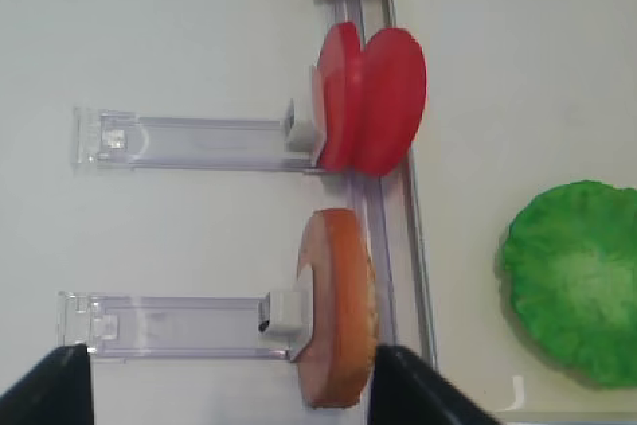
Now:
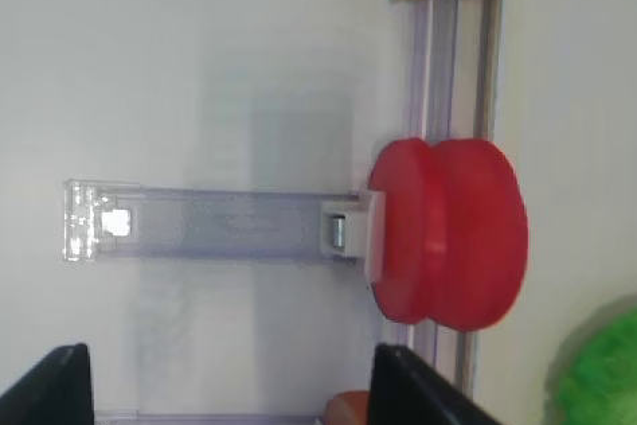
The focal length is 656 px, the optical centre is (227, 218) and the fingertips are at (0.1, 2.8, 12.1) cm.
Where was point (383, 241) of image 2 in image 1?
[323, 105]
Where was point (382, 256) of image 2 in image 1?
[324, 117]
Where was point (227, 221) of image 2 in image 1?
[202, 142]
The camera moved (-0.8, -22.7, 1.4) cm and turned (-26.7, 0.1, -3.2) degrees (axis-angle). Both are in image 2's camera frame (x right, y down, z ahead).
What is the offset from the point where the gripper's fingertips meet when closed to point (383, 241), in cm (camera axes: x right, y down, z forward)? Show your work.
Match in image 1: (323, 105)
Lens distortion: small
With the camera's turn undone = (323, 105) rotated by (26.7, -0.1, 3.2) degrees = (361, -259)
Disparity in y = -259 - 241 = -500 px
Pixels from centre = -259 - 218 = -477 px
Depth = (focal length * move down - pixels from centre * move ahead) / disparity = (656 * (-22.7) - (-477) * 1.4) / (-500) = (-14891.2 - (-667.8)) / (-500) = -14223.4 / (-500) = 28.4 cm
Right of the camera = (x - centre x) * depth / focal length = (383 - 227) * 28.4 / 656 = 6.8 cm
Down from the camera = (y - centre y) * depth / focal length = (241 - 218) * 28.4 / 656 = 1.0 cm
Offset = (right, down, depth) - fingertips = (6.8, 1.0, 28.4) - (0.1, 2.8, 12.1) = (6.7, -1.8, 16.3) cm
Is that point where the fingertips would close? no
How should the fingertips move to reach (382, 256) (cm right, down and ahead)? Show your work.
Match in image 1: (324, 117)
Lens distortion: small
With the camera's turn undone = (324, 117) rotated by (26.7, -0.1, 3.2) degrees = (360, -241)
Disparity in y = -241 - 256 = -497 px
Pixels from centre = -241 - 218 = -459 px
Depth = (focal length * move down - pixels from centre * move ahead) / disparity = (656 * (-22.7) - (-459) * 1.4) / (-497) = (-14891.2 - (-642.6)) / (-497) = -14248.6 / (-497) = 28.7 cm
Right of the camera = (x - centre x) * depth / focal length = (382 - 227) * 28.7 / 656 = 6.8 cm
Down from the camera = (y - centre y) * depth / focal length = (256 - 218) * 28.7 / 656 = 1.7 cm
Offset = (right, down, depth) - fingertips = (6.8, 1.7, 28.7) - (0.1, 2.8, 12.1) = (6.7, -1.1, 16.6) cm
Is that point where the fingertips would close? no
